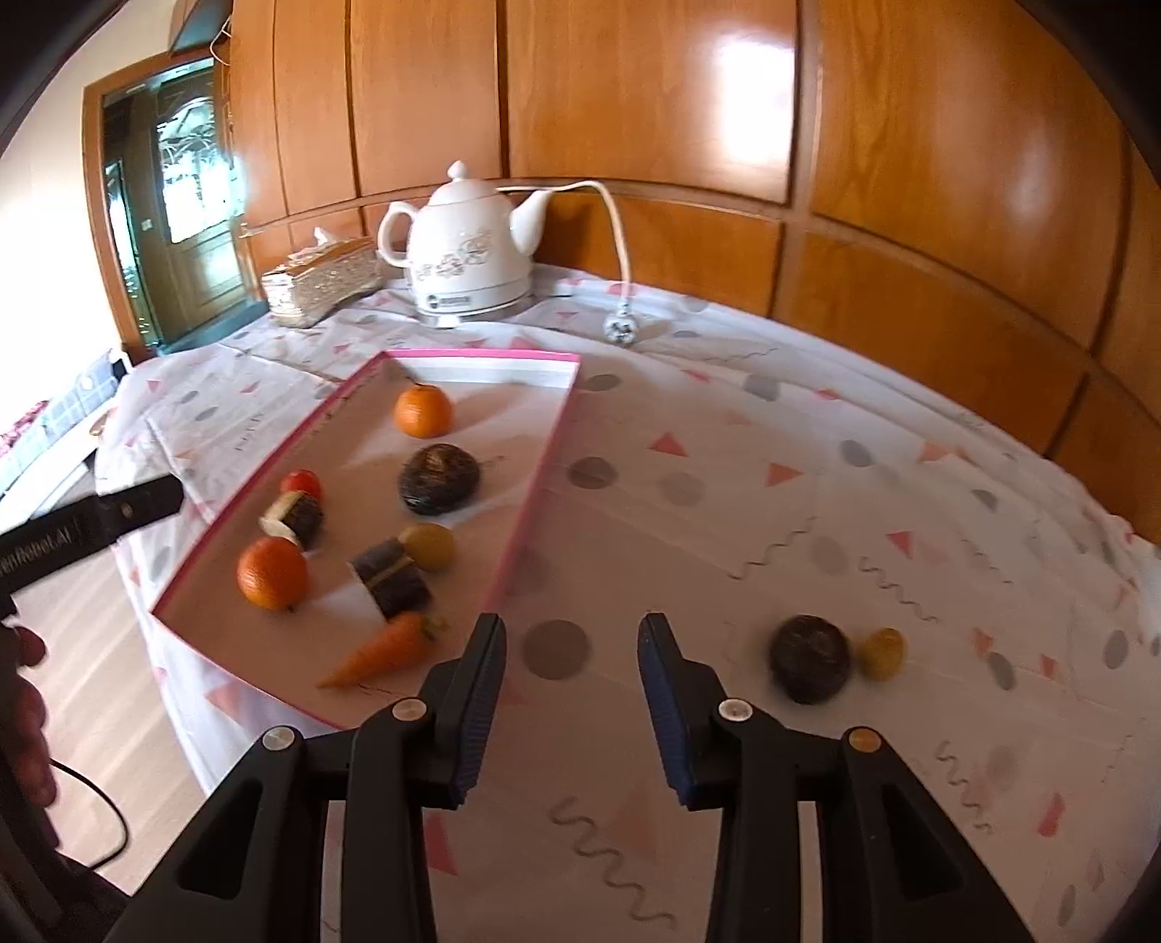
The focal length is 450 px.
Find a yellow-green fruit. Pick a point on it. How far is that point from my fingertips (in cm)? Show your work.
Where the fingertips would meet: at (574, 627), depth ≈ 12.9 cm
Yellow-green fruit: at (429, 546), depth ≈ 20.4 cm
Ahead = object depth − fingertip depth = 20.4 − 12.9 = 7.5 cm
Right of the fingertips ≈ -6.8 cm
Down from the fingertips ≈ -1.7 cm
Straight-line distance = √(ahead² + right² + down²) = √(7.5² + (-6.8)² + (-1.7)²) = 10.3 cm
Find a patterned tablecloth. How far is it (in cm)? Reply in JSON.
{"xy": [726, 493], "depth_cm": 26.9}
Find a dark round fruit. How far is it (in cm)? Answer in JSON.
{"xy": [440, 479], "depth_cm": 23.5}
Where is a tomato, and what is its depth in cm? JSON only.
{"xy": [302, 482], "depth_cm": 23.7}
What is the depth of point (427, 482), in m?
0.235
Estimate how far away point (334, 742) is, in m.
0.069
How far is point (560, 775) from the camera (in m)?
0.150
